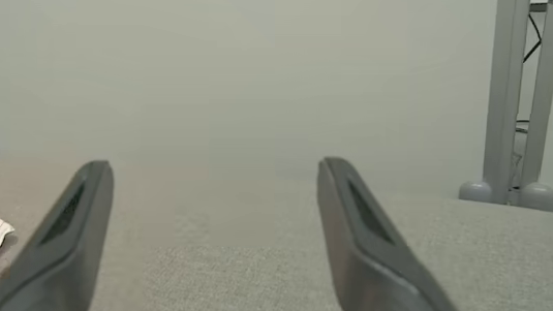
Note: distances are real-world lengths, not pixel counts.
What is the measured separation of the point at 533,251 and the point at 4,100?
3.000ft

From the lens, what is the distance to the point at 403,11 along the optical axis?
2.055ft

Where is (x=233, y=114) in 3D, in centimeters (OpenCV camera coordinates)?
(-6.6, -6.3, 77.3)

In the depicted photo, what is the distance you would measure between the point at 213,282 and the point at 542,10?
1.599 feet

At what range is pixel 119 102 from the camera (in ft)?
2.753

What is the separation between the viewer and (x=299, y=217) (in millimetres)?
420

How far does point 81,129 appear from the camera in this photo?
89.8cm

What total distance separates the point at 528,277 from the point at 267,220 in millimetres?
178

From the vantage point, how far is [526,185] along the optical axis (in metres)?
0.693

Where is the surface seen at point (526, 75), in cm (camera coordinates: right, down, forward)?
(29.2, -9.6, 63.2)

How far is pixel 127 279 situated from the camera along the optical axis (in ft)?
1.145

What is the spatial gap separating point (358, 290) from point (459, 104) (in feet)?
2.015

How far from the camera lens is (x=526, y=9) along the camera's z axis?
0.593 metres

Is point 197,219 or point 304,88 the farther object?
point 304,88

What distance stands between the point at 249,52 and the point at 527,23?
34.1 centimetres

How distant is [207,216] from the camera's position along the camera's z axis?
42.5 centimetres

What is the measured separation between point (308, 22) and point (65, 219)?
0.616m

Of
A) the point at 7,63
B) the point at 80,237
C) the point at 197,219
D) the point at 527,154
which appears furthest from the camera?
the point at 7,63

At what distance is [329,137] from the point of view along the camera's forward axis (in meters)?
0.737

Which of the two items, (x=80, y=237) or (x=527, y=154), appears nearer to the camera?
(x=80, y=237)

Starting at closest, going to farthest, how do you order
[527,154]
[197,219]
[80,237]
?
1. [80,237]
2. [197,219]
3. [527,154]

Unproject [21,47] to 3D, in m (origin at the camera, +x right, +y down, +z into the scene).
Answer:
(-0.462, -0.194, 0.858)
